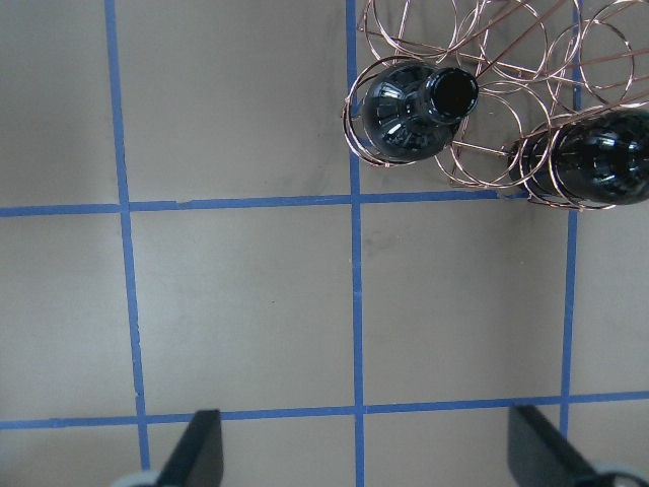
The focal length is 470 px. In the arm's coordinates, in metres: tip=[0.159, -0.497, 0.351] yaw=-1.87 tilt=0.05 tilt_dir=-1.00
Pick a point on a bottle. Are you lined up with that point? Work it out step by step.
Bottle: at (409, 111)
Where the gripper would land: (327, 273)
Error right in the picture: about 0.051 m
Error up in the picture: about 0.133 m
Picture right, in the arm's axes = (cos(yaw), sin(yaw)) = (cos(-1.87), sin(-1.87)) = (-0.295, -0.956)
Picture up, in the arm's axes = (-sin(yaw), cos(yaw)) = (0.956, -0.295)
Move = error right * picture right + error up * picture up = 0.051 * (-0.295, -0.956) + 0.133 * (0.956, -0.295) = (0.112, -0.088) m
Target = tip + move = (0.159, -0.497) + (0.112, -0.088) = (0.271, -0.585) m
Distance to move = sqrt(0.112^2 + (-0.088)^2) = 0.142 m
Lined up (within 0.02 m)? 0.142 >= 0.02, so no
